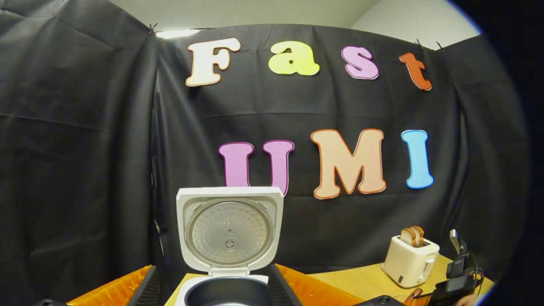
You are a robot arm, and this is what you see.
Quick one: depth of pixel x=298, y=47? approx. 87.8 cm
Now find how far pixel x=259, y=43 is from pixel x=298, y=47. approx. 18.2 cm
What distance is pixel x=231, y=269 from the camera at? approx. 43.4 cm
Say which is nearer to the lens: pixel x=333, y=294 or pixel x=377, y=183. pixel x=333, y=294
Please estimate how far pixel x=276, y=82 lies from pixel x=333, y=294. approx. 87.5 cm
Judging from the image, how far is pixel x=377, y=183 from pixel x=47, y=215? approx. 109.0 cm
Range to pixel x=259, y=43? approx. 90.0 cm
